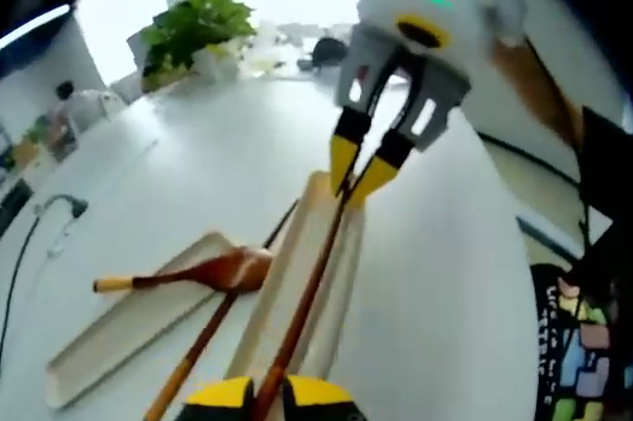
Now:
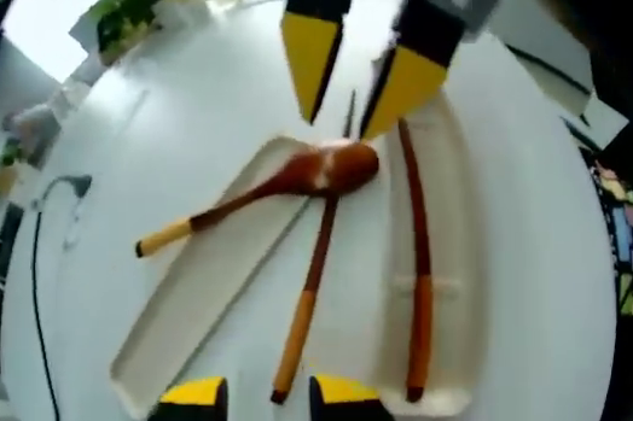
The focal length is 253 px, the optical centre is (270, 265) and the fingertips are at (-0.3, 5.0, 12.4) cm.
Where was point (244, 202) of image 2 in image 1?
[172, 279]
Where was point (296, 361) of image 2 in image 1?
[165, 407]
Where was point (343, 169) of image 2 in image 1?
[246, 275]
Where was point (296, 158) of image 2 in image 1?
[218, 257]
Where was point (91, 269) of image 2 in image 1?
[61, 282]
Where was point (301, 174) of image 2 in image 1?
[215, 271]
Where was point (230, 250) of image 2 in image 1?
[151, 311]
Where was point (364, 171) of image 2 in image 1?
[263, 280]
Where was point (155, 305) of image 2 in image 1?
[94, 330]
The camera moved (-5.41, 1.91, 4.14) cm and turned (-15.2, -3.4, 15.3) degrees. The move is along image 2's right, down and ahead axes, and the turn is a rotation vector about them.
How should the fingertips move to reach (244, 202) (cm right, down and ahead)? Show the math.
In image 1: (172, 279)
Lens distortion: too large to triangulate
Estimated depth: about 15.8 cm
Right of the camera: about -1.7 cm
Down from the camera: about -4.1 cm
From the fingertips = (right, down, depth) - fingertips = (-1.7, -4.1, 15.8) - (-0.3, 5.0, 12.4) = (-1.4, -9.1, 3.4) cm
Between the fingers? no
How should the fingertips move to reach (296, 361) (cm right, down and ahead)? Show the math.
In image 1: (165, 407)
Lens distortion: too large to triangulate
Estimated depth: about 12.5 cm
Right of the camera: about 1.3 cm
Down from the camera: about 5.0 cm
From the fingertips = (right, down, depth) - fingertips = (1.3, 5.0, 12.5) - (-0.3, 5.0, 12.4) = (1.6, 0.0, 0.1) cm
Between the fingers? yes
